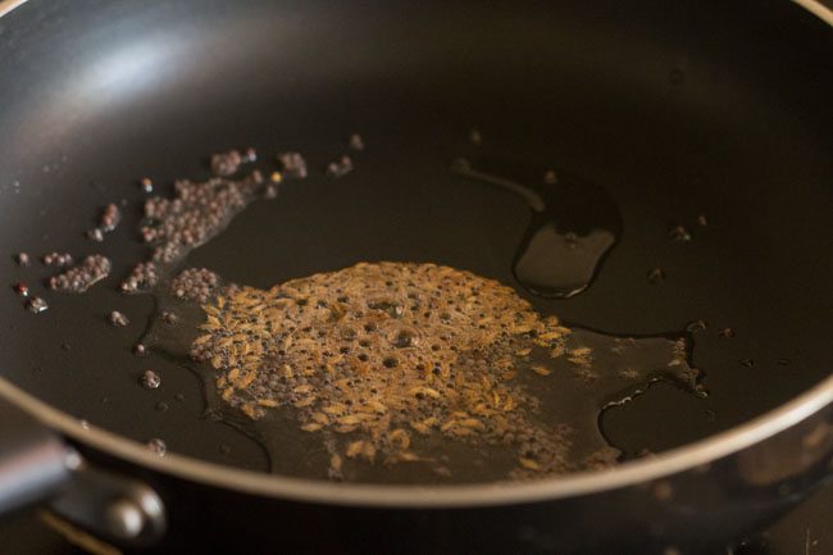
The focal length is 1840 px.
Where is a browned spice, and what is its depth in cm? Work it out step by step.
Location: (391, 359)
Edge pixels: (203, 336), (587, 371)
Apparent span = √((587 − 203)² + (371 − 336)²) = 386 px
Actual span ≈ 9.0 cm
Depth = focal length × actual span / apparent span = 1840 × 9.0 / 386 = 42.9 cm
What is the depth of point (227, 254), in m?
0.458
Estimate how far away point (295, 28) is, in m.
0.507
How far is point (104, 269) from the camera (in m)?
0.452
